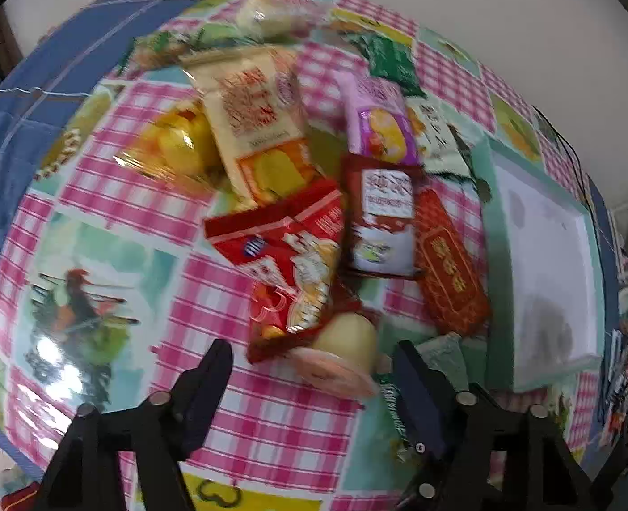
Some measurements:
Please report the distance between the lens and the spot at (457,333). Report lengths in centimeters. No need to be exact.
17 cm
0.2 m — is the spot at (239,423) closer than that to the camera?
yes
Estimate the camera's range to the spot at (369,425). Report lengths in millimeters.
143 mm
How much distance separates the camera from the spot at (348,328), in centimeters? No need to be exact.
14 cm
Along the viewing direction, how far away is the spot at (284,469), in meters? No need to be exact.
0.12 m
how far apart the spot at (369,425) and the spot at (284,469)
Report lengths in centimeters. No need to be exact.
6 cm
